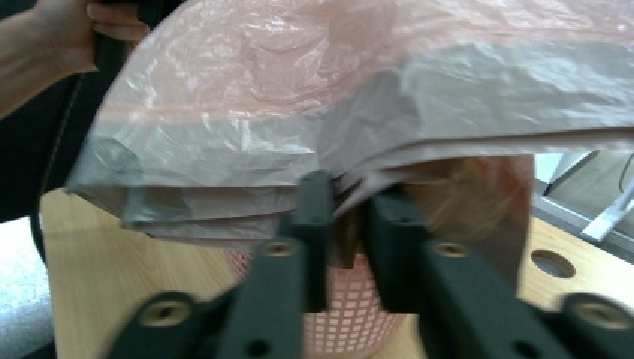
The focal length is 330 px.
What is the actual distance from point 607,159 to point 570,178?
44.4 cm

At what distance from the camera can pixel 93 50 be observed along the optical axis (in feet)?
0.93

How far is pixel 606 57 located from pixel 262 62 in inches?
4.86

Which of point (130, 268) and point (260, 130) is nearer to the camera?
point (260, 130)

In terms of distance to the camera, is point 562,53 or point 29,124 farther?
point 29,124

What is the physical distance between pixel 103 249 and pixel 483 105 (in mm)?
472

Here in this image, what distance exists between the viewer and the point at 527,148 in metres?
0.08

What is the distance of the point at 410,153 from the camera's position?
86mm

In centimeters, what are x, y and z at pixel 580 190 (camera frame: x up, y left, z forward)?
(-5.5, -137.2, 166.4)

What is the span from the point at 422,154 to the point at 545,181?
1.89m

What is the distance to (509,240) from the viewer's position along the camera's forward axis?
0.380 feet

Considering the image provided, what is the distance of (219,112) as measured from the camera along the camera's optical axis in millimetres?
138

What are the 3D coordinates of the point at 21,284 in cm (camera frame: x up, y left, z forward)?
(-34.6, 97.0, 106.5)

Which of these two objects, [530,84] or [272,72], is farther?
[272,72]

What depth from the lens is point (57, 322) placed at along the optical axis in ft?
1.08

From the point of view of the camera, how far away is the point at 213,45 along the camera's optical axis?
0.17 meters

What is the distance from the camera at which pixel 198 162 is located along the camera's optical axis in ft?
0.40

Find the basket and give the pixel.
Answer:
[352,320]
